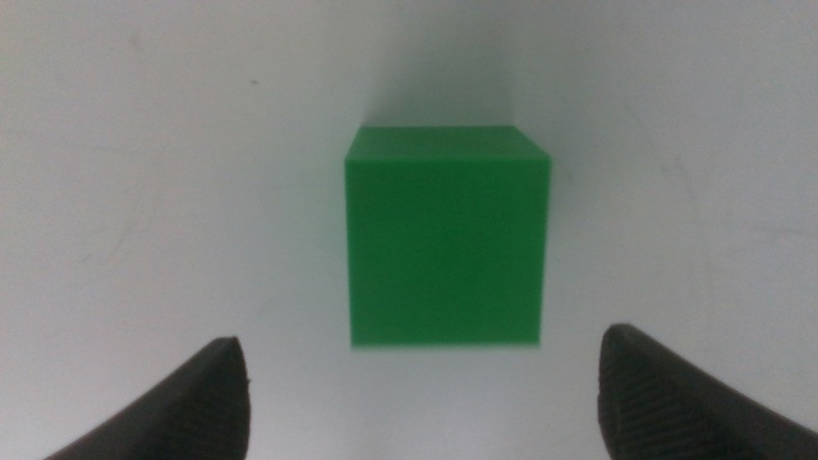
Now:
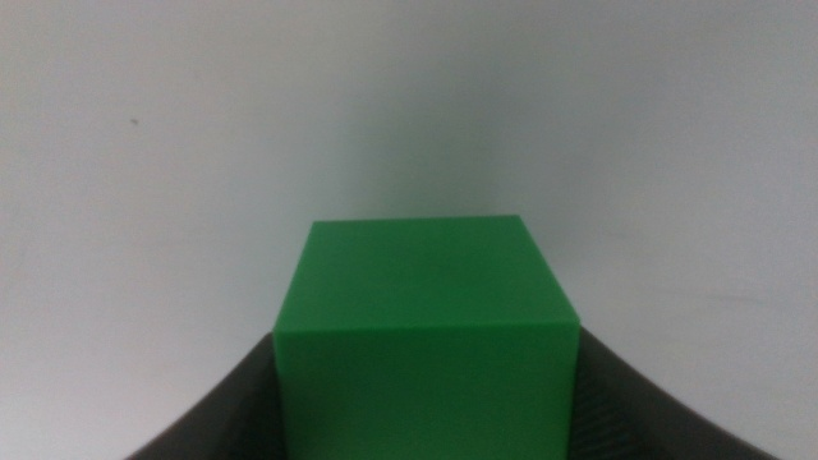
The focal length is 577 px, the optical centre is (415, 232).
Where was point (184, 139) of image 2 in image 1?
[303, 98]
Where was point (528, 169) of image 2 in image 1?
[602, 113]
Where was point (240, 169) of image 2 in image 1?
[349, 123]
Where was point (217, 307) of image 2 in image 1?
[327, 249]
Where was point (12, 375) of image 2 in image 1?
[151, 314]
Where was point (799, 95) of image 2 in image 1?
out of view
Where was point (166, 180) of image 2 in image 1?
[288, 135]
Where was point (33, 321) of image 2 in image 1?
[172, 264]
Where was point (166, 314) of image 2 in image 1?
[284, 257]
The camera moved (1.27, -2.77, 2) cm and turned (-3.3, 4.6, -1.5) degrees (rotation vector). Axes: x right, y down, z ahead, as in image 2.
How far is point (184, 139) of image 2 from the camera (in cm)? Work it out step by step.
In image 1: (303, 98)
Lens distortion: small
Without the rotation = (303, 98) rotated by (3.3, -4.6, 1.5) degrees = (256, 56)
Shift in y = 56 - 139 = -83 px
Pixels from centre = 56 - 232 = -176 px
Depth = (focal length · move down - pixels from centre · move ahead) / shift = (577 · (-2.77) - (-176) · 2) / (-83) = (-1598.29 - (-352)) / (-83) = -1246.29 / (-83) = 15.0 cm
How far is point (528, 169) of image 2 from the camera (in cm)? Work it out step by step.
In image 1: (602, 113)
Lens distortion: small
Without the rotation = (602, 113) rotated by (3.3, -4.6, 1.5) degrees = (558, 85)
Shift in y = 85 - 169 = -84 px
Pixels from centre = 85 - 232 = -147 px
Depth = (focal length · move down - pixels from centre · move ahead) / shift = (577 · (-2.77) - (-147) · 2) / (-84) = (-1598.29 - (-294)) / (-84) = -1304.29 / (-84) = 15.5 cm
